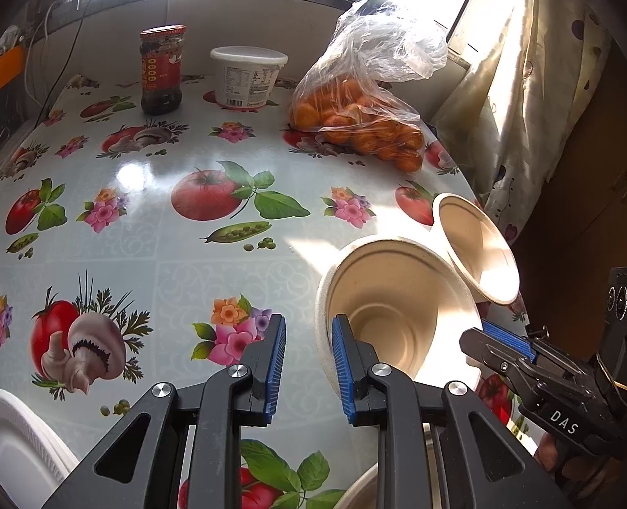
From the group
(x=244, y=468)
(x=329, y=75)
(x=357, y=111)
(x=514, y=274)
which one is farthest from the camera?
(x=357, y=111)

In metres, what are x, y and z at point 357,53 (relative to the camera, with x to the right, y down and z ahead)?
(0.059, -0.261, 0.248)

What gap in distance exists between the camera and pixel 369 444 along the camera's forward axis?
13.5 centimetres

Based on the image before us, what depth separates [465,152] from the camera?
0.56m

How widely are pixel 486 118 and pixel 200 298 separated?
664 millimetres

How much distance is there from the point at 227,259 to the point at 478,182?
626 mm

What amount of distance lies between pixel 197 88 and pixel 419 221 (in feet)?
1.43

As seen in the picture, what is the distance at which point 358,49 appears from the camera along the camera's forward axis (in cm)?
24.1

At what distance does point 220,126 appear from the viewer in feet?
0.94

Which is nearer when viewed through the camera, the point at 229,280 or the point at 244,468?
the point at 244,468

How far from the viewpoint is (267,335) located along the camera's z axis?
0.10m

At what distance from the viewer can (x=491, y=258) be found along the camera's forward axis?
0.806 feet

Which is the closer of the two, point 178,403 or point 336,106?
point 178,403

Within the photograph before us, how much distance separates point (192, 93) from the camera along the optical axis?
1.096ft

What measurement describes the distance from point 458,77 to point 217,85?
58.9 centimetres

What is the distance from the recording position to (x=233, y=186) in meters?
0.23

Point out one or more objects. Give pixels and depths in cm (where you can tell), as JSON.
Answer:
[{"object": "fruit-print tablecloth", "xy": [143, 245], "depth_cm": 17.0}, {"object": "curtain", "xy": [513, 105]}, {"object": "sauce jar", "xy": [161, 68], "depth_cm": 22.1}, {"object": "white plate", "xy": [8, 442]}, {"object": "white tub", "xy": [249, 79], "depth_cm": 28.4}]

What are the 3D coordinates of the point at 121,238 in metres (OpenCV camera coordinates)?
(-0.160, -0.014, 0.167)
